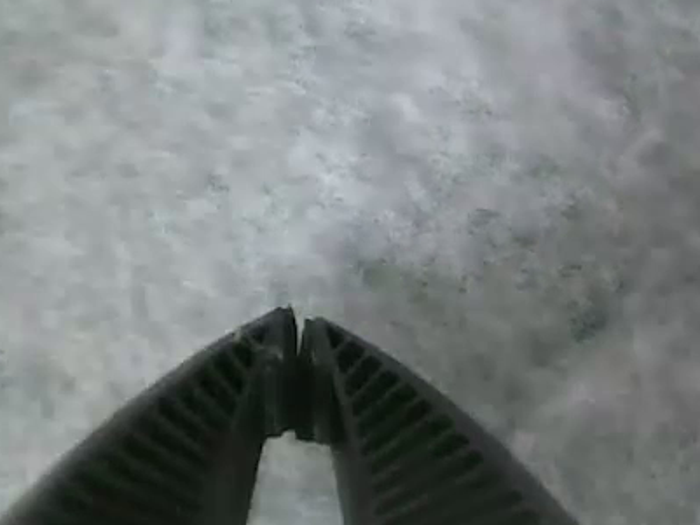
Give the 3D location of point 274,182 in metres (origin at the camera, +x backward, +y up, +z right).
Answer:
(-0.153, 0.016, -0.015)

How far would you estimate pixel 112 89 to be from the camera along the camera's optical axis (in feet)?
0.491

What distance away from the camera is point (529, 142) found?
15.8 cm

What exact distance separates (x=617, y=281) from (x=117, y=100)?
104 mm

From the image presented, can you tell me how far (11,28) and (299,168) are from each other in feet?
0.200

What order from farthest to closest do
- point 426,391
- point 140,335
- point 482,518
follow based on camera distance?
point 140,335, point 426,391, point 482,518

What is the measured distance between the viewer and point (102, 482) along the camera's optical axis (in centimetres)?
9.2

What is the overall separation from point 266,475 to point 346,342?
0.045 meters

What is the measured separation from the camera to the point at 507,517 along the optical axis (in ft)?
0.289

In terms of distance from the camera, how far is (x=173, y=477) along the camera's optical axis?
0.095 metres

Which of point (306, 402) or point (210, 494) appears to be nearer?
point (210, 494)

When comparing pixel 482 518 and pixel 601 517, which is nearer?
pixel 482 518

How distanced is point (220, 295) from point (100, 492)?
6.3cm

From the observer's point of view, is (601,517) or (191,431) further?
(601,517)

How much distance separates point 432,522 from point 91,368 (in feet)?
0.271

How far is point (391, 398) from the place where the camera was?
0.108 meters

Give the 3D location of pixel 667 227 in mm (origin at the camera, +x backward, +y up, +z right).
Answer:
(-161, 7, 64)

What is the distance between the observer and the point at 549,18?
0.159m

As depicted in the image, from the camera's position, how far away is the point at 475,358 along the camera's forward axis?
0.512 ft

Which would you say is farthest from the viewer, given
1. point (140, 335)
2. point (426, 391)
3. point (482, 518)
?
point (140, 335)

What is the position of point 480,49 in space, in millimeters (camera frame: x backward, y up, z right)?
(-158, 43, 26)

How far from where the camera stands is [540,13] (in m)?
0.159
